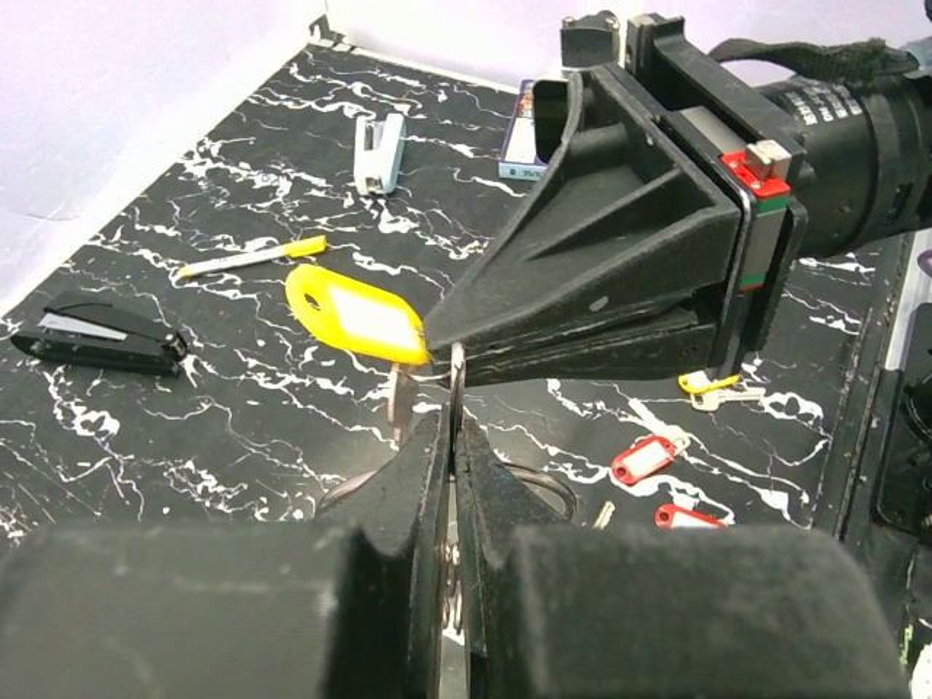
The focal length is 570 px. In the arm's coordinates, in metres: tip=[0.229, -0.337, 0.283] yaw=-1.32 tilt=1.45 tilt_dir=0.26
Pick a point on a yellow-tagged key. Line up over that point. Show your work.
Yellow-tagged key: at (357, 312)
Spot straight below the gripper: (479, 607)
Error right in the picture ≈ -0.020 m
Error up in the picture ≈ 0.016 m
Picture right, in the arm's axes = (cos(yaw), sin(yaw)) = (cos(-1.32), sin(-1.32)) = (0.248, -0.969)
Picture up, in the arm's axes = (-sin(yaw), cos(yaw)) = (0.969, 0.248)
Move = error right · picture right + error up · picture up = -0.020 · (0.248, -0.969) + 0.016 · (0.969, 0.248) = (0.011, 0.023) m
New position = tip + move = (0.229, -0.337) + (0.011, 0.023) = (0.240, -0.314) m
Distance to move = √(0.011² + 0.023²) = 0.025 m
Lined up already (within 0.02 m)? 0.025 ≥ 0.02, so no
